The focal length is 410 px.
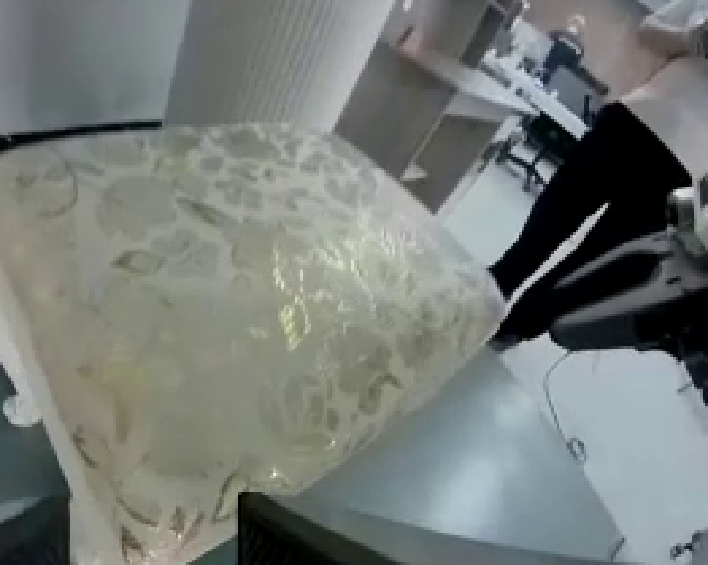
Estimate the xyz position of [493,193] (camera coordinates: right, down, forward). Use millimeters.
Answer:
(1081, -664, 3371)

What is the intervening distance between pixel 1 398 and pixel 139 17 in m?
0.83

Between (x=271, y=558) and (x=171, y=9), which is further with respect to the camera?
(x=171, y=9)

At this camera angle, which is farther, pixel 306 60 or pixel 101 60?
pixel 101 60

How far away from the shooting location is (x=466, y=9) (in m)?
1.60

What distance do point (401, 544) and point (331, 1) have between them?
1.980ft

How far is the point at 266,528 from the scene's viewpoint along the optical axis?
8.2 centimetres

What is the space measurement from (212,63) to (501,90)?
5.209 feet

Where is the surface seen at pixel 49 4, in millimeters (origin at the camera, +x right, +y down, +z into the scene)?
(-504, -560, 540)

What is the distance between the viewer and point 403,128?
1259 mm

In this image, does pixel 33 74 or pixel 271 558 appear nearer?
pixel 271 558

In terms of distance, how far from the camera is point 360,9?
54.6 centimetres

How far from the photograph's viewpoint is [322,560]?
70 mm

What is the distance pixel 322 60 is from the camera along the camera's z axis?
1.879 feet

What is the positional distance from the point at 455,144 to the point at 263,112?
4.644ft

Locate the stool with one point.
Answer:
(233, 298)

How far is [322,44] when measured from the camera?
1.814 feet

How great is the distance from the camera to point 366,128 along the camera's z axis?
131.3 cm
